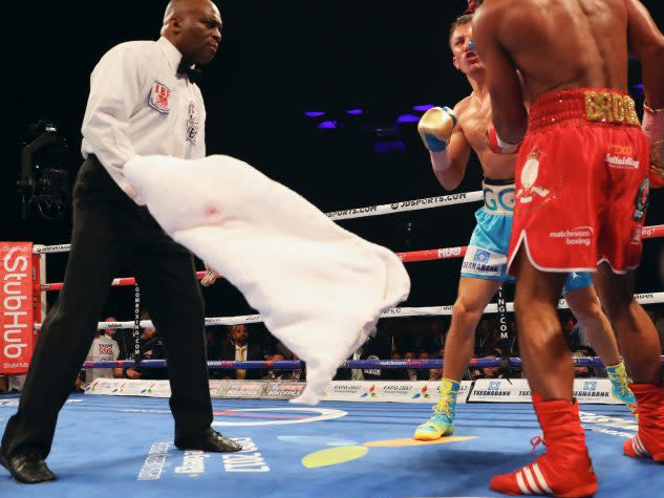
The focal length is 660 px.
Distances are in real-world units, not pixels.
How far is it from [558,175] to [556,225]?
0.11m

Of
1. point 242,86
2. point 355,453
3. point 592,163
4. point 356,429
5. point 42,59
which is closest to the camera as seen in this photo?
point 592,163

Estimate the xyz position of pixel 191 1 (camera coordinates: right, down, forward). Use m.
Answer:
(-0.39, -0.69, 1.85)

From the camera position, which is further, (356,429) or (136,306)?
(136,306)

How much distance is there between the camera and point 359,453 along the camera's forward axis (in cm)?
176

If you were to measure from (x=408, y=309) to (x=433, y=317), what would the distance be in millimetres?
4523

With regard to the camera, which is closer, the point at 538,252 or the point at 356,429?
the point at 538,252

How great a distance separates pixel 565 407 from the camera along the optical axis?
52.8 inches

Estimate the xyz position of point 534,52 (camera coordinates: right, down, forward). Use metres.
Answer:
(0.43, -0.42, 1.41)

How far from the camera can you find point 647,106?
1.59m

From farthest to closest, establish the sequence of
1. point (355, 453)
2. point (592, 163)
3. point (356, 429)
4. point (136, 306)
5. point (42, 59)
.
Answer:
point (42, 59) → point (136, 306) → point (356, 429) → point (355, 453) → point (592, 163)

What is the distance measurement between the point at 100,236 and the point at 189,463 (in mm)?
625

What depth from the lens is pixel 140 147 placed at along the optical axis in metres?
1.76

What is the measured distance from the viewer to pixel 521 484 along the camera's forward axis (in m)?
1.29

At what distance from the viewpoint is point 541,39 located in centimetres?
139

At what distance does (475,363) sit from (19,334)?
3.03m

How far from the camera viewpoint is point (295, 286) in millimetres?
1106

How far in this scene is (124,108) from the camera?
166cm

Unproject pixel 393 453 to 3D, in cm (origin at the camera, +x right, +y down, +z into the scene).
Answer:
(16, 54, 176)

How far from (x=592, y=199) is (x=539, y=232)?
12cm

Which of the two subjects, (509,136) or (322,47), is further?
(322,47)

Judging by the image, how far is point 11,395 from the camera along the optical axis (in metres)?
4.38

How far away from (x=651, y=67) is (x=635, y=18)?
118mm
